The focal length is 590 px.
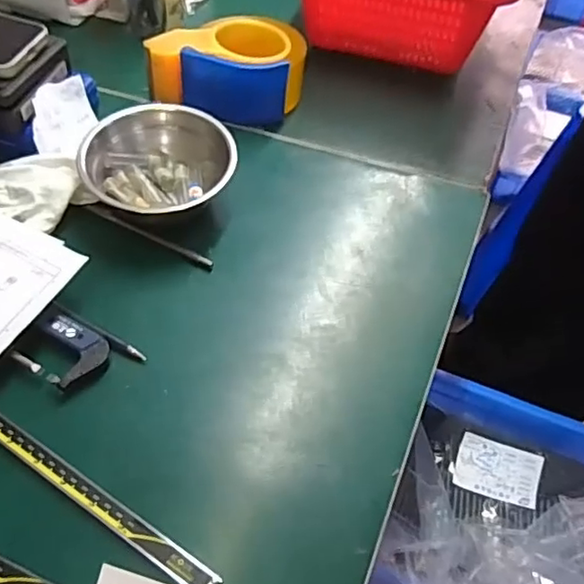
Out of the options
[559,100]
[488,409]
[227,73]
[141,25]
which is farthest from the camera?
[559,100]

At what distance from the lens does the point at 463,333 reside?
1187mm

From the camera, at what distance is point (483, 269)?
52.19 inches

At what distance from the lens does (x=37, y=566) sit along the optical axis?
0.324 m

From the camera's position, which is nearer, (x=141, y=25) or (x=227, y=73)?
(x=227, y=73)

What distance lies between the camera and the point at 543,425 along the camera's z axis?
2.643ft

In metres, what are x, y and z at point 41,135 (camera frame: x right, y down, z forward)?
(-0.225, -0.137, 0.535)

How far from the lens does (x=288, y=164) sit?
0.584 meters

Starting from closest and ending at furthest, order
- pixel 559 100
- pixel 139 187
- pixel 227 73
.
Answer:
pixel 139 187 → pixel 227 73 → pixel 559 100

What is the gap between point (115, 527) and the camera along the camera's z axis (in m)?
0.344

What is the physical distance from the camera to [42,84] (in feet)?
1.776

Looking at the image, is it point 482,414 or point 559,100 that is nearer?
point 482,414

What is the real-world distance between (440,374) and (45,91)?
578 millimetres

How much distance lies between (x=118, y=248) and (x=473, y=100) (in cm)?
45.1

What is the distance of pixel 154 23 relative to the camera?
2.292ft

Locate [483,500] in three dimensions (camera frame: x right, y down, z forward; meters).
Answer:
(0.242, 0.269, 0.760)

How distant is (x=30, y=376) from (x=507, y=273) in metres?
0.862

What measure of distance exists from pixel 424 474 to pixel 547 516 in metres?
0.156

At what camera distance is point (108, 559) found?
12.87 inches

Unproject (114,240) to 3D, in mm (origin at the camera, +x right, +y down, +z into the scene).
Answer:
(-153, -42, 505)

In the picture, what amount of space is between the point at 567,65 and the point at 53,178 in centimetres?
165.1

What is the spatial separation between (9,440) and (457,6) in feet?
1.775

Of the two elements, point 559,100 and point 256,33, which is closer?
point 256,33
